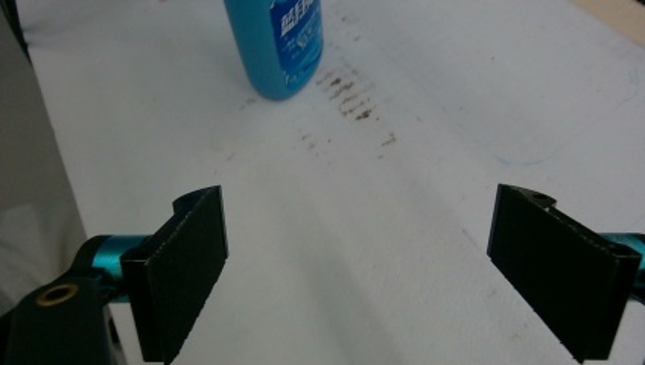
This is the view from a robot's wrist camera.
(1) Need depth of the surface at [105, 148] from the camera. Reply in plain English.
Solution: 28.4 cm.
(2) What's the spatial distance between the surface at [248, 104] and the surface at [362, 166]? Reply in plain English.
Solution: The distance is about 11.9 cm.
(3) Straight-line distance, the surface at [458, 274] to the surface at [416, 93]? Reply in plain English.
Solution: About 16.0 cm.
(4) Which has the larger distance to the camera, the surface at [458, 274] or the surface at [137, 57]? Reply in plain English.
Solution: It would be the surface at [137, 57].
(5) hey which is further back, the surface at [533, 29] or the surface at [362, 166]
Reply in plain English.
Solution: That would be the surface at [533, 29].
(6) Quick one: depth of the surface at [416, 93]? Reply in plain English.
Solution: I'd say 29.8 cm.
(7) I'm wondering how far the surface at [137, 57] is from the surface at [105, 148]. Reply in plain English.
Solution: Approximately 10.7 cm.
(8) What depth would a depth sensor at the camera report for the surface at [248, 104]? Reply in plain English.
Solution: I'd say 29.9 cm.
